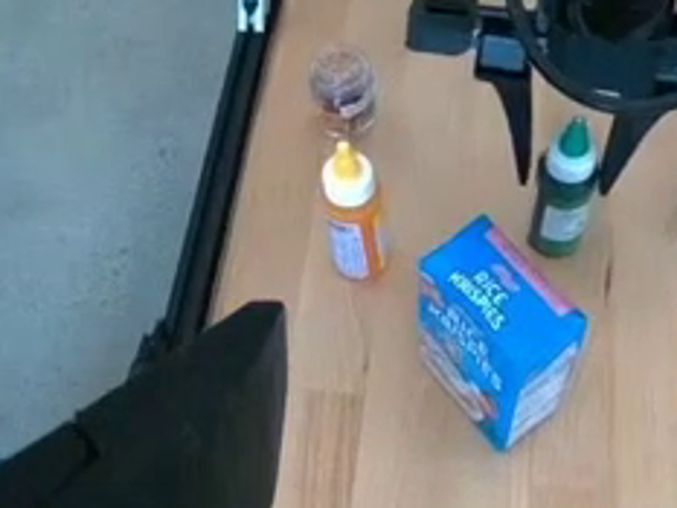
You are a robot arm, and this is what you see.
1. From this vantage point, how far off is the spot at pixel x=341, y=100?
23.4 inches
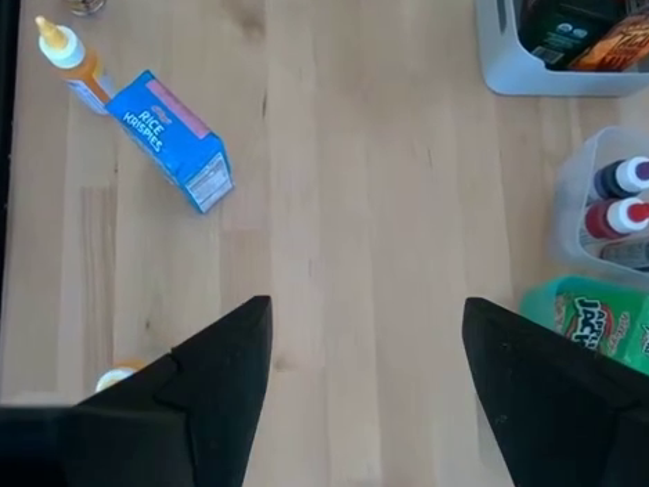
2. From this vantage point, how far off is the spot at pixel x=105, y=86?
15.4 inches
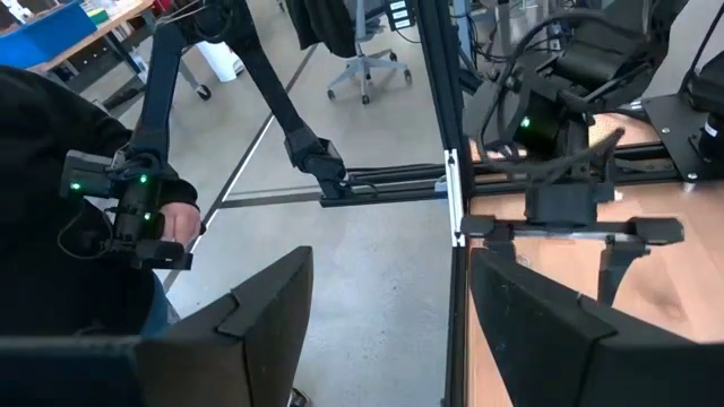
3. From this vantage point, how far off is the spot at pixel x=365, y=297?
61.6 inches
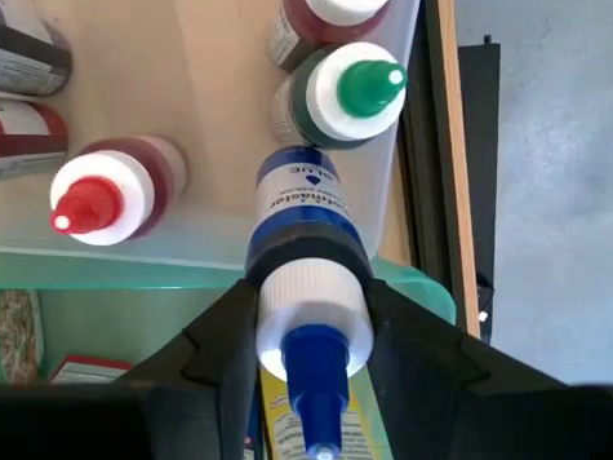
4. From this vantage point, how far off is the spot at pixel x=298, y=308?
3.5 inches
